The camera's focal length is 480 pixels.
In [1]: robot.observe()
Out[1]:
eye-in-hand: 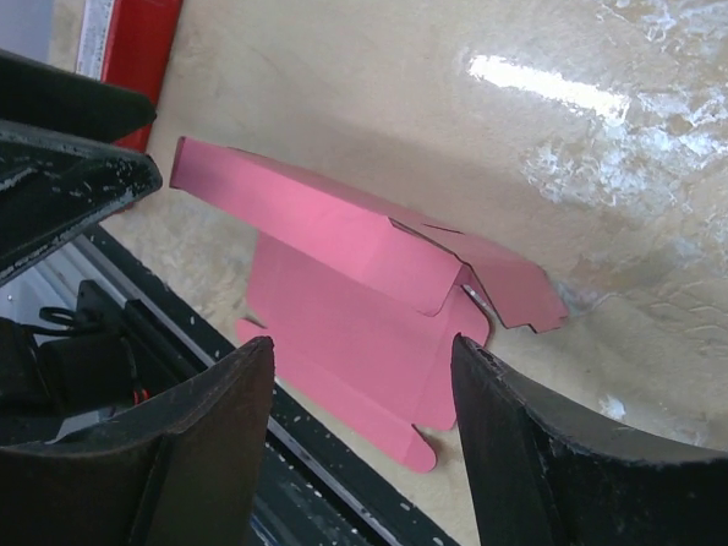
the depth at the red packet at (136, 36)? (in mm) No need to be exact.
336 mm
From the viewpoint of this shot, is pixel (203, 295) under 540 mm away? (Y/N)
Y
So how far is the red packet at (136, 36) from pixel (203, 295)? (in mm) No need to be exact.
186 mm
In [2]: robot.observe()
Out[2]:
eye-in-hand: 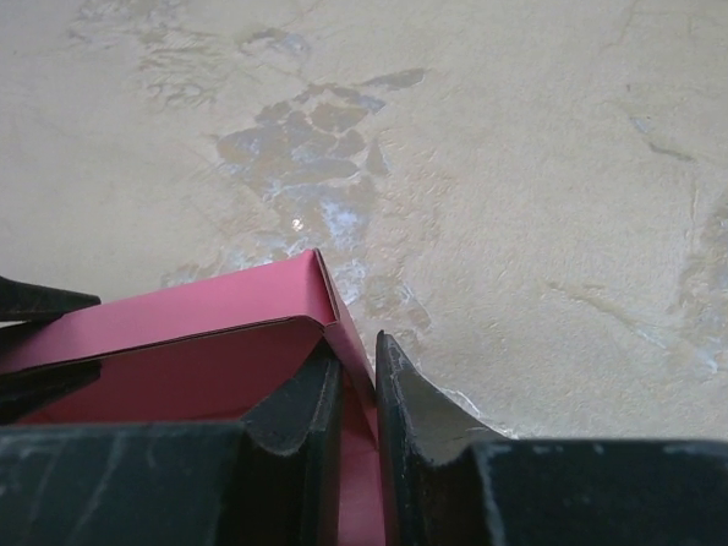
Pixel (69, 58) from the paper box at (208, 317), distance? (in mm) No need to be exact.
314 mm
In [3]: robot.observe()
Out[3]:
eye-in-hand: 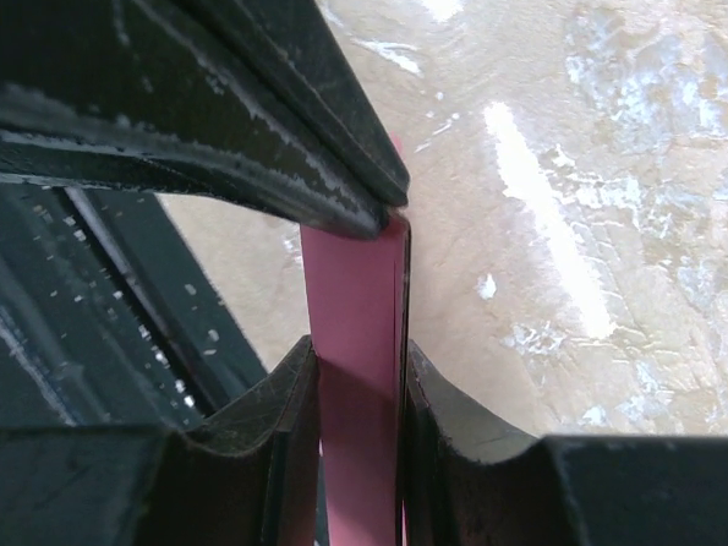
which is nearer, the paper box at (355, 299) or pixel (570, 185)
the paper box at (355, 299)
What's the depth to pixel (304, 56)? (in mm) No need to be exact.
53 mm
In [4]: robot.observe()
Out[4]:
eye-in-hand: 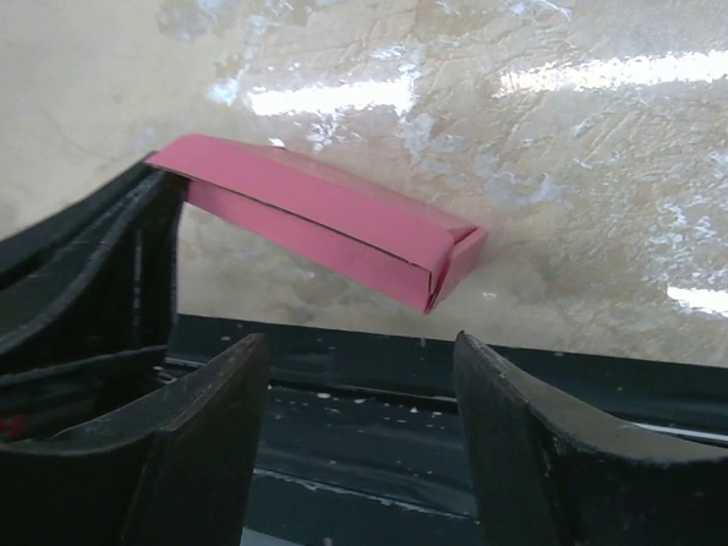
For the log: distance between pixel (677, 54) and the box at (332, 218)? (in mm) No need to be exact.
162 mm
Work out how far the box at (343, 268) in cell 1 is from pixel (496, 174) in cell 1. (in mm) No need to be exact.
95 mm
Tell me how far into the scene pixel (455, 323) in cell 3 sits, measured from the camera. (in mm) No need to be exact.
211 mm
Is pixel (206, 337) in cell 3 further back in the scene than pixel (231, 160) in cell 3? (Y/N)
Y
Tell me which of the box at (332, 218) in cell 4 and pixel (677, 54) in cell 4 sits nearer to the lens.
the box at (332, 218) in cell 4
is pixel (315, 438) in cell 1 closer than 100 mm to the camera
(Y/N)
N
